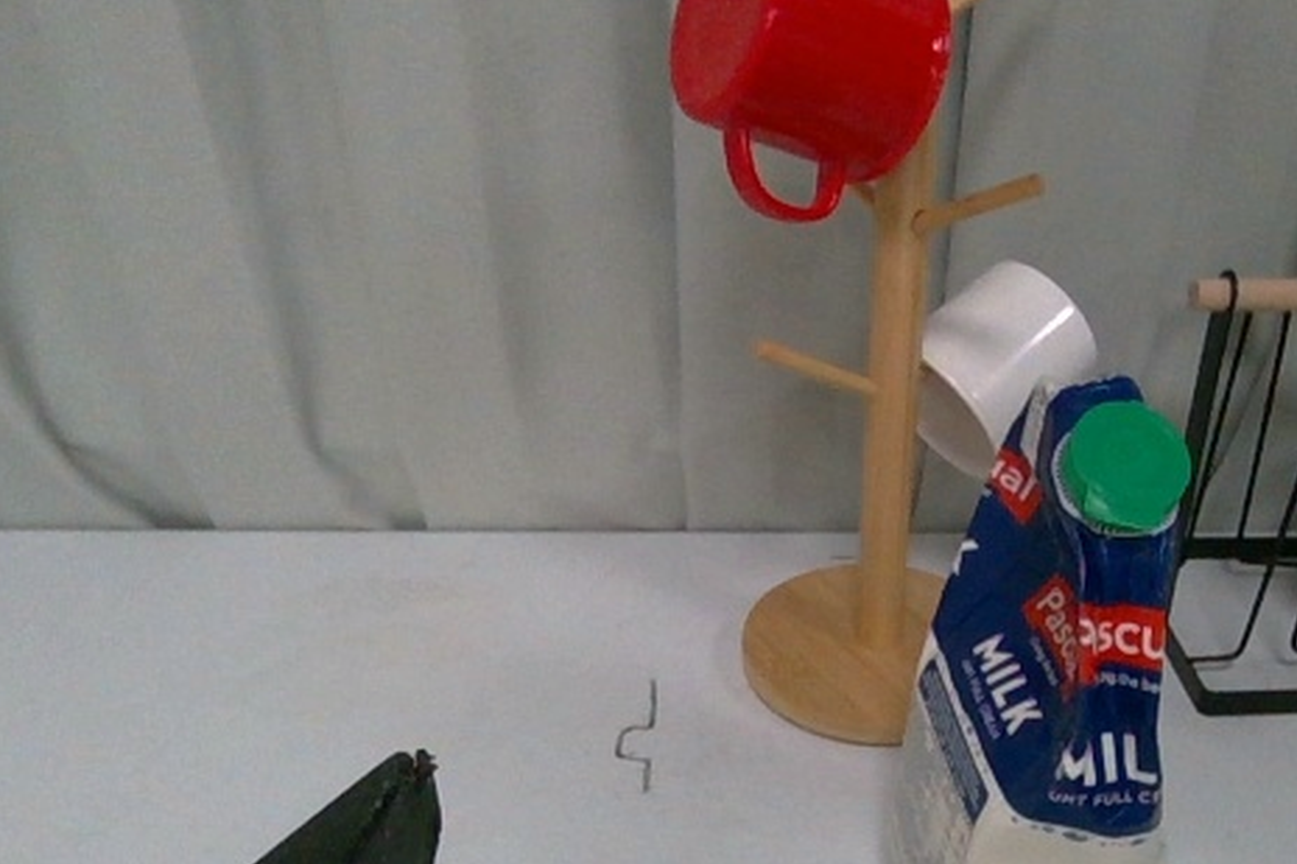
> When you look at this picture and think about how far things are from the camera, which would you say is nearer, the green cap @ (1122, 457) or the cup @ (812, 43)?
green cap
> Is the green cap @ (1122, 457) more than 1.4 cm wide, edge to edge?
Yes.
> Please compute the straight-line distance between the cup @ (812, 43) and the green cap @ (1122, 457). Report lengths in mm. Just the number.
158
